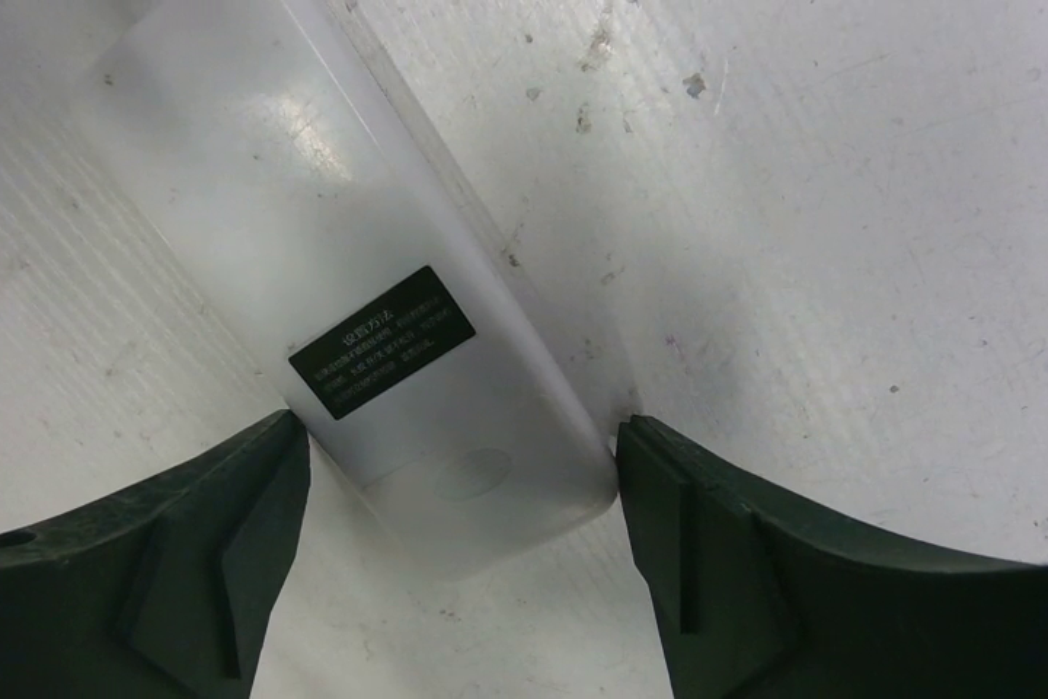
How much is the width of the small black sticker? Answer: 0.016m.
How far away from the viewer does the small black sticker sit? Answer: 0.127m.
